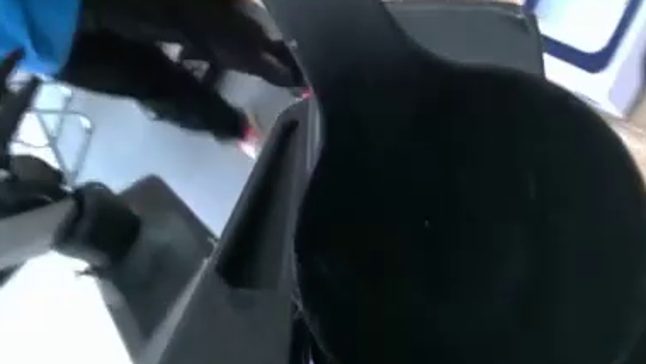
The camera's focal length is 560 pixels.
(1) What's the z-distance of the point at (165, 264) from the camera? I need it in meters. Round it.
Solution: 0.65
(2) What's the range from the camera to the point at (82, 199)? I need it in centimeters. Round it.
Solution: 63
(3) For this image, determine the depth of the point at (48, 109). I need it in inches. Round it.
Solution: 131
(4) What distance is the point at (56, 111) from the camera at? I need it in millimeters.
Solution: 3355
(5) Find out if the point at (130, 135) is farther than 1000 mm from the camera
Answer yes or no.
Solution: yes
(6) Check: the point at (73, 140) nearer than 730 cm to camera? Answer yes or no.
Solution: yes
